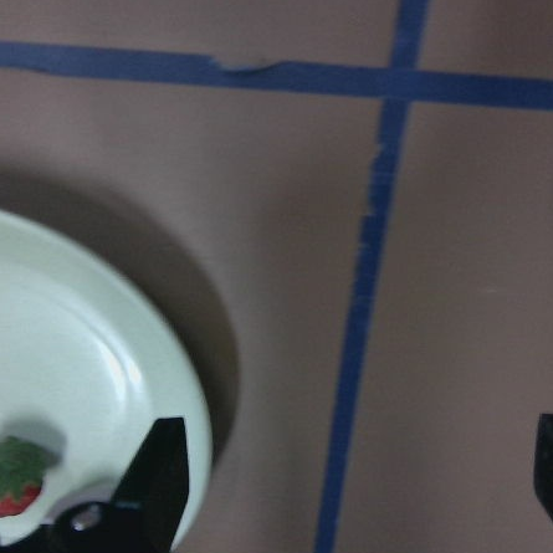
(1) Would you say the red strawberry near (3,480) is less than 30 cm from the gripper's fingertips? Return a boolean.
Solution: true
